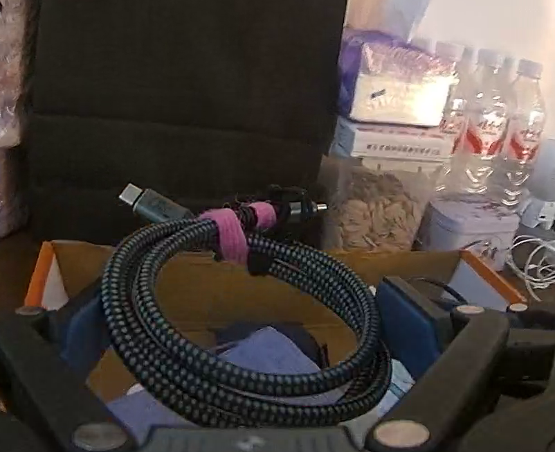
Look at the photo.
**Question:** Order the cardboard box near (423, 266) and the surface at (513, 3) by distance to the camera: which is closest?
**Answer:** the cardboard box near (423, 266)

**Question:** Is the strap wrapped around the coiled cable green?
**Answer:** No, it's pink.

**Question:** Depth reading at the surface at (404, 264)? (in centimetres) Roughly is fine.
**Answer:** 41 cm

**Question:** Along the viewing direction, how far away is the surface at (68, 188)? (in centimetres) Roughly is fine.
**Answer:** 43 cm

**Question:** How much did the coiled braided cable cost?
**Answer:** Can't tell from the photo.

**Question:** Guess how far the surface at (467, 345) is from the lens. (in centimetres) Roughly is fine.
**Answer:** 9 cm

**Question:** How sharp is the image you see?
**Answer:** It is somewhat soft and grainy, with limited fine detail.

